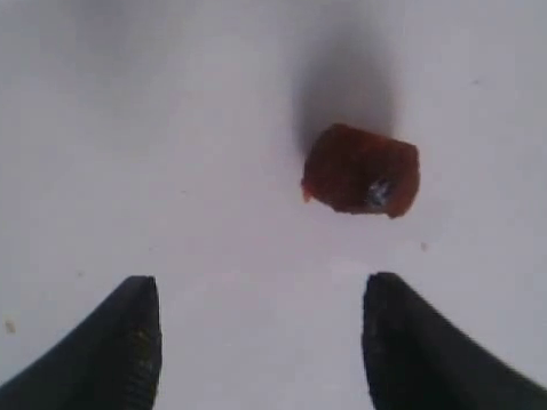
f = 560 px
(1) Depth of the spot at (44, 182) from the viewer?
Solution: About 15.6 centimeters.
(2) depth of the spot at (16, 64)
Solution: About 14.9 centimeters.
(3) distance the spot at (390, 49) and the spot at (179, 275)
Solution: About 8.5 centimeters.
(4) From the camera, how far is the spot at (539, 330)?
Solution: About 16.2 centimeters.
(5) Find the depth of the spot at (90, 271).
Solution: About 16.1 centimeters.
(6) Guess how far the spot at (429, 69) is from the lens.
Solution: About 14.7 centimeters.
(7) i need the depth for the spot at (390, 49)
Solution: About 14.6 centimeters.
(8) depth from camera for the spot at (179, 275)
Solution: About 16.1 centimeters.
